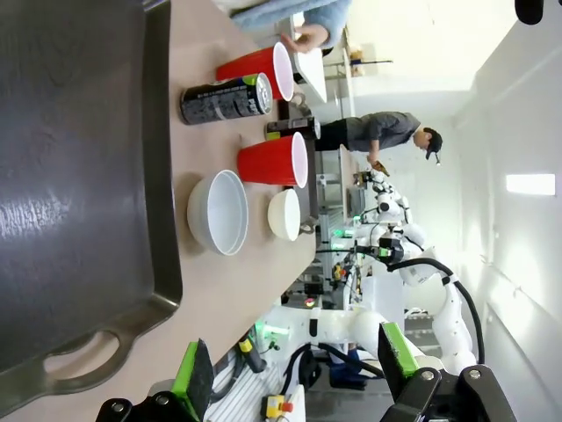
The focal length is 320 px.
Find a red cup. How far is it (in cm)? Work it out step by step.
Position in the image: (277, 162)
Edge pixels: (272, 140), (272, 184)
Size in the image = 184 - 140 = 44 px
Actual size ≈ 7.0 cm
Distance from the camera = focal length * actual size / size in the image = 320 * 7.0 / 44 = 50.9 cm
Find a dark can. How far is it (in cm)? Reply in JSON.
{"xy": [241, 97], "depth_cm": 35.4}
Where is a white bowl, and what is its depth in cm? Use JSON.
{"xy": [217, 206], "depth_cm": 43.9}
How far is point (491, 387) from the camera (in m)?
0.071
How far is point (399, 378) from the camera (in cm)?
9.4
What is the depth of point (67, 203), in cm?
22.6
